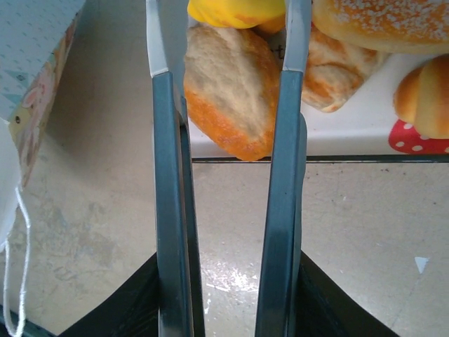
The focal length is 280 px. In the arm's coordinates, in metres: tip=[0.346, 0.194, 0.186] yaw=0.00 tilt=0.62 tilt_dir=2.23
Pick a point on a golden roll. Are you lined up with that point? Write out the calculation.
Golden roll: pixel (228, 92)
Spot straight below the gripper: (228, 260)
Gap right in the image ≈ -0.049 m
Gap up in the image ≈ 0.091 m
Image right, in the arm's axes = (cos(yaw), sin(yaw)) = (cos(0.00), sin(0.00)) = (1.000, 0.000)
Image up, in the arm's axes = (-sin(yaw), cos(yaw)) = (0.000, 1.000)
Move = gap right · image right + gap up · image up = -0.049 · (1.000, 0.000) + 0.091 · (0.000, 1.000) = (-0.049, 0.091) m
New position = tip + move = (0.346, 0.194) + (-0.049, 0.091) = (0.297, 0.285) m
Length of the move = √((-0.049)² + 0.091²) = 0.103 m
Lined up (within 0.02 m)? 0.103 ≥ 0.02, so no
